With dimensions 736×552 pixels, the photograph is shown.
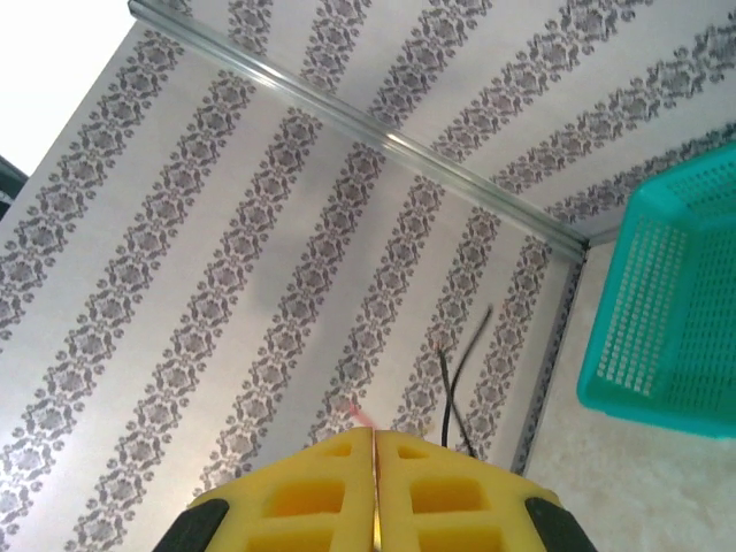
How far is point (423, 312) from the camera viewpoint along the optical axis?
855 millimetres

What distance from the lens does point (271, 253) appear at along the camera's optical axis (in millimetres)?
787

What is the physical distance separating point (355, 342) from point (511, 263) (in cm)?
36.3

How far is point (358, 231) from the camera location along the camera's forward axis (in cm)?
83.8

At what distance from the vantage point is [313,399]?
776mm

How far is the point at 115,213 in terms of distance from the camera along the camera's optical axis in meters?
0.719

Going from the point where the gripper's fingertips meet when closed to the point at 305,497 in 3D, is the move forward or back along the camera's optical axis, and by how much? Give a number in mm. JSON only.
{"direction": "back", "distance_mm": 21}

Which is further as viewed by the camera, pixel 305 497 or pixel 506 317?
pixel 506 317

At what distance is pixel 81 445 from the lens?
669 millimetres

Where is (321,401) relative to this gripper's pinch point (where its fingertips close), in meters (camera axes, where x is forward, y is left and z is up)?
(0.686, 0.081, -0.173)

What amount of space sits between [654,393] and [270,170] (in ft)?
2.262

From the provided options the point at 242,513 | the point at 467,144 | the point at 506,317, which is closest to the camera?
the point at 242,513

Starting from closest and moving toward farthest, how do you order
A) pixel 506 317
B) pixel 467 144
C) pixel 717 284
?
pixel 717 284 < pixel 467 144 < pixel 506 317

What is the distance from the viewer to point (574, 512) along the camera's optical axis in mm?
658

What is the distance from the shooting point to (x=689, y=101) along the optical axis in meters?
0.562

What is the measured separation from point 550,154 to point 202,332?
64.7 cm

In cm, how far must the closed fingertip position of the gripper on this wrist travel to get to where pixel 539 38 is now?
61.7

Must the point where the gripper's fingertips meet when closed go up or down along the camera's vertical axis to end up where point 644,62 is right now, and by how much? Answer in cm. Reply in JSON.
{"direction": "up", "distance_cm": 29.7}

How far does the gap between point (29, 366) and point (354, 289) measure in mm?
514

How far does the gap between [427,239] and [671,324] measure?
42.2 cm

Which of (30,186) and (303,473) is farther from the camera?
(30,186)

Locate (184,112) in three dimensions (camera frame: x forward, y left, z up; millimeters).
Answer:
(770, 315, 289)

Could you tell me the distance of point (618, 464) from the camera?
0.625 m

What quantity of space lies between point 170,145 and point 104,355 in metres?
0.358

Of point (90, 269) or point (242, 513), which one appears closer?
point (242, 513)

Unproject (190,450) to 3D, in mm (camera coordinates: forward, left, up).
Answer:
(712, 282, -268)

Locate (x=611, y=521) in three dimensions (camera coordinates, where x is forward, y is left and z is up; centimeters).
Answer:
(59.7, -32.4, -32.1)
